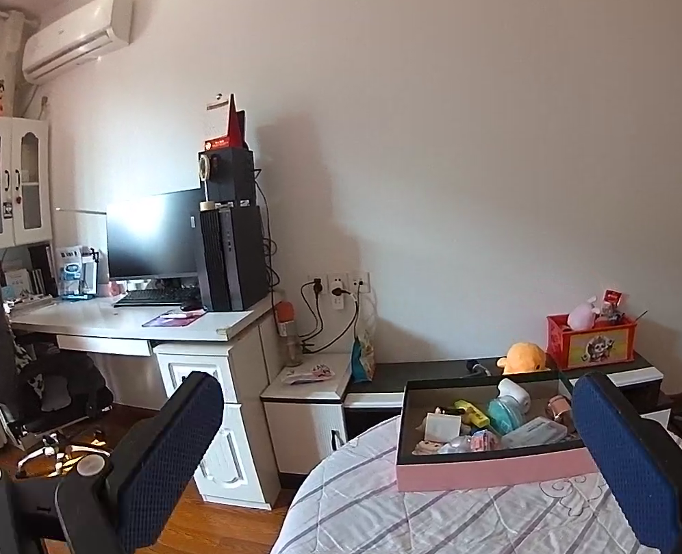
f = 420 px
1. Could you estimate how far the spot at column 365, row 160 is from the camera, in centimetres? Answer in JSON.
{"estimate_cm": 163.7}
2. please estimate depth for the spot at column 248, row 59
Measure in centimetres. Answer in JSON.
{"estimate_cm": 166.8}
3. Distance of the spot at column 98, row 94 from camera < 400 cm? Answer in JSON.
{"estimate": true}
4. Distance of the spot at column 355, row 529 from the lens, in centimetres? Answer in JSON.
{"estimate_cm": 43.3}
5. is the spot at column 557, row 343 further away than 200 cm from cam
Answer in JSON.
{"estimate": false}
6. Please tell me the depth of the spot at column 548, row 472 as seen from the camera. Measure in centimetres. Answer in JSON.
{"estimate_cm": 45.7}
